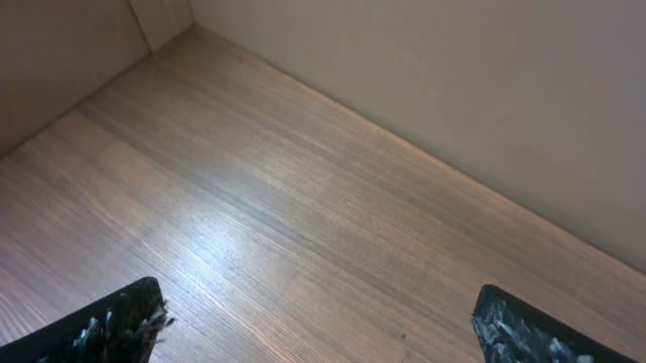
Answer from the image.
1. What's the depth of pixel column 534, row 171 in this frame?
46.9 centimetres
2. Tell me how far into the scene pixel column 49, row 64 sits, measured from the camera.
48.4 centimetres
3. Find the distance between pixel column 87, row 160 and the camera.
49.8 centimetres
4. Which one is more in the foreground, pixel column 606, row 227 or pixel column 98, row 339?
pixel column 98, row 339
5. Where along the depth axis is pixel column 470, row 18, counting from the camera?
36.5 centimetres
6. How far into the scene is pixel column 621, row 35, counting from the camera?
30.2 centimetres
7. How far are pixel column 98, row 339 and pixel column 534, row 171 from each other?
53.5 centimetres
